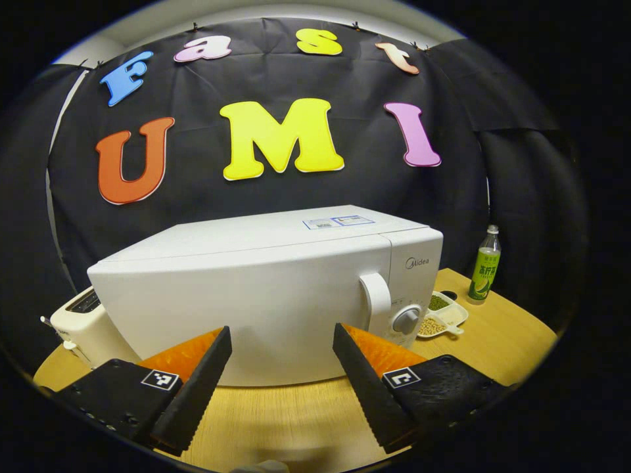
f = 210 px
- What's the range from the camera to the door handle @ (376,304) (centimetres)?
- The door handle @ (376,304) sits about 16.4 cm away.
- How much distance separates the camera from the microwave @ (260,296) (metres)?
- 0.164 m or so.
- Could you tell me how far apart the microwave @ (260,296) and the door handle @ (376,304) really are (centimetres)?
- About 9.8 cm.
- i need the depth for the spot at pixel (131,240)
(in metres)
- Looks like 0.427 m.
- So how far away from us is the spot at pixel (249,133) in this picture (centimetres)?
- Looks like 50.8 cm.
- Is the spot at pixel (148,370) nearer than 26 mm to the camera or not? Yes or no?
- no
